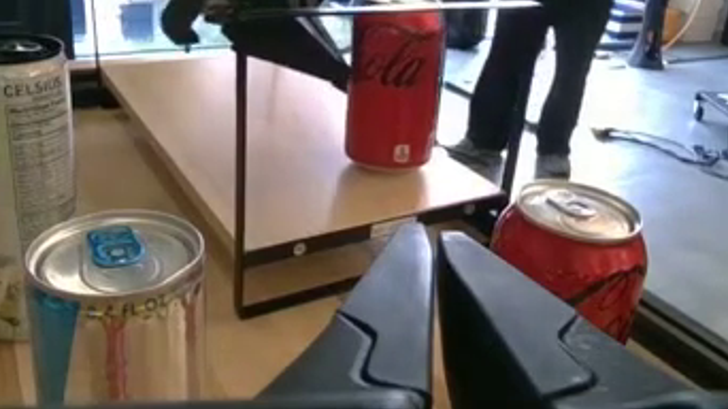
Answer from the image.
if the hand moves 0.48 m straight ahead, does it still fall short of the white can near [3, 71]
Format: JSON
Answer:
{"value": false}
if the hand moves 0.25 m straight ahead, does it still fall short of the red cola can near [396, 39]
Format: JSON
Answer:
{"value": true}
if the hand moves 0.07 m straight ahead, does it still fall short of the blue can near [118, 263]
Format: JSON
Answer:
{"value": true}
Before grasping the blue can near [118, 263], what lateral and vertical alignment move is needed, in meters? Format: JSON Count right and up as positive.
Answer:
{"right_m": -0.090, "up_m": -0.052}
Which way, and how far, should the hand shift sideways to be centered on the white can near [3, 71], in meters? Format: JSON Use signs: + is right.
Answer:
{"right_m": -0.183}
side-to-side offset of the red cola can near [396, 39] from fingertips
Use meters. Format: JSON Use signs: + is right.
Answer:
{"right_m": -0.002}
